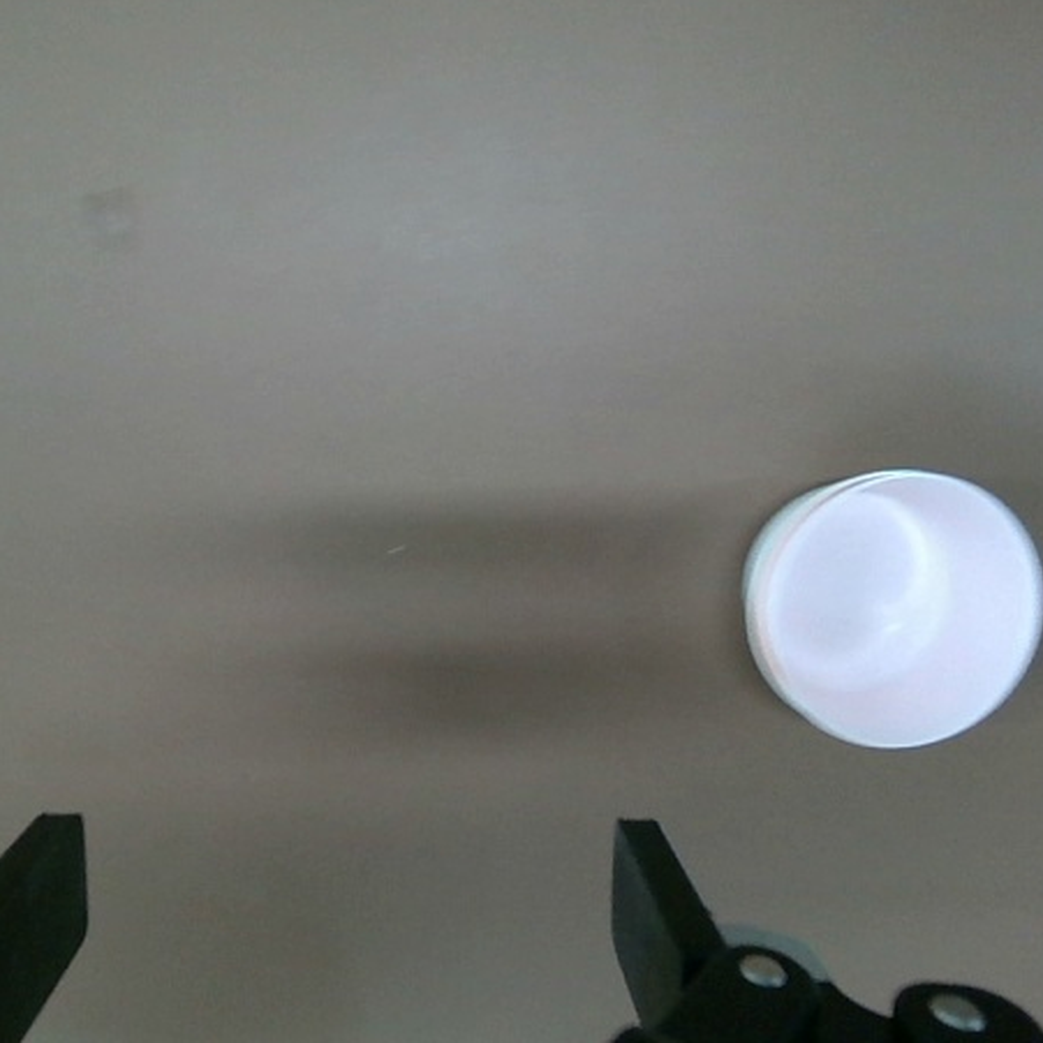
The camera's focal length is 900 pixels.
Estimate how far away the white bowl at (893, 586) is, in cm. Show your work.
True size: about 12.3 cm
Edges: (894, 470), (894, 745)
Size in the image = 745 - 470 = 275 px
Distance = focal length * true size / size in the image = 900 * 12.3 / 275 = 40.3 cm
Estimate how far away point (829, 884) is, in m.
0.45
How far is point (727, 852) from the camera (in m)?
0.45
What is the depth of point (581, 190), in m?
0.41
